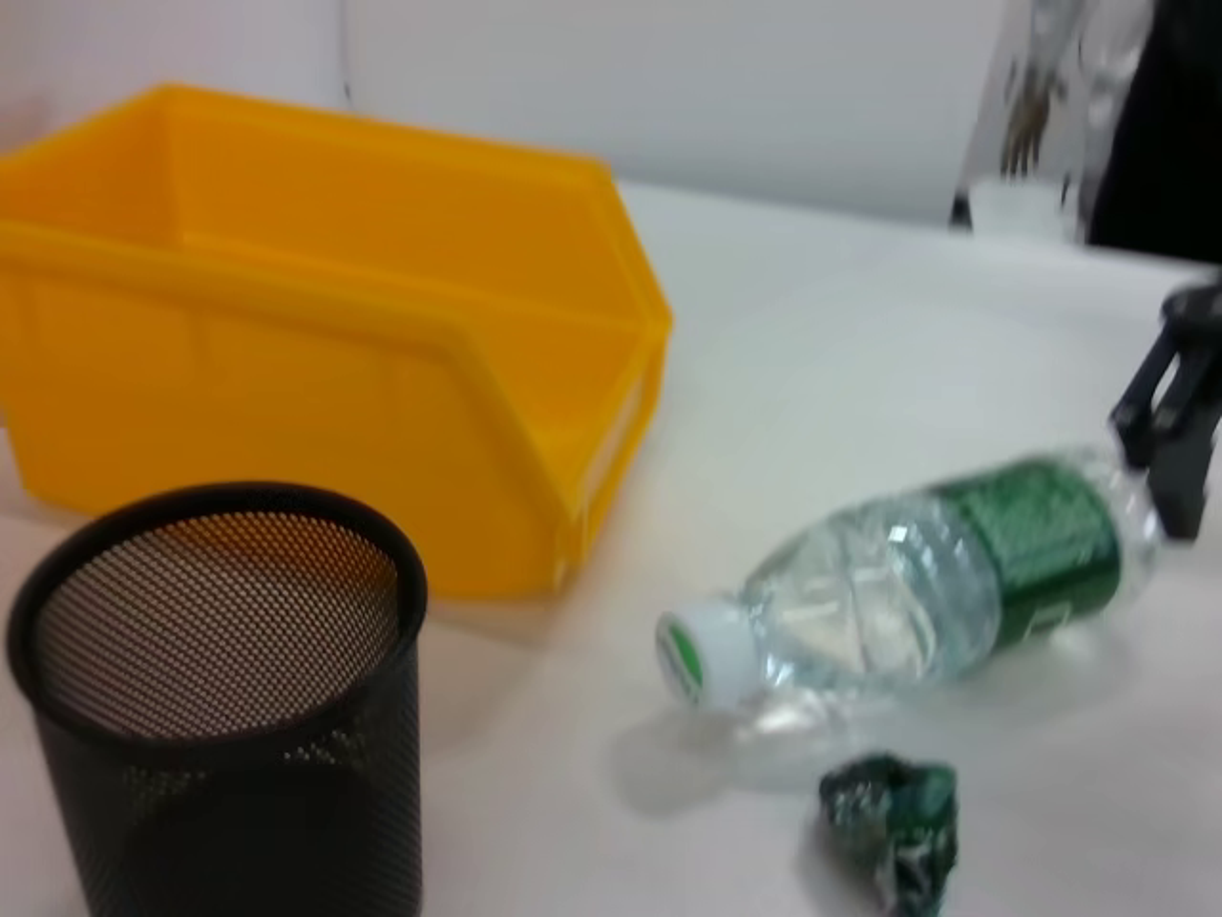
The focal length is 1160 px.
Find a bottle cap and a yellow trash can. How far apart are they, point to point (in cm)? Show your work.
Bottle cap: pixel (707, 640), depth ~ 32.7 cm
Yellow trash can: pixel (405, 319), depth ~ 32.1 cm
Gap across the image ~ 12.3 cm
Depth gap = 32.7 - 32.1 = 0.6 cm
Total distance = sqrt(gap across the image**2 + depth gap**2) = sqrt(12.3**2 + 0.6**2) = 12.3 cm
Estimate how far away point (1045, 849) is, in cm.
32.7
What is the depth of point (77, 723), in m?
0.214
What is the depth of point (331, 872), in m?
0.249
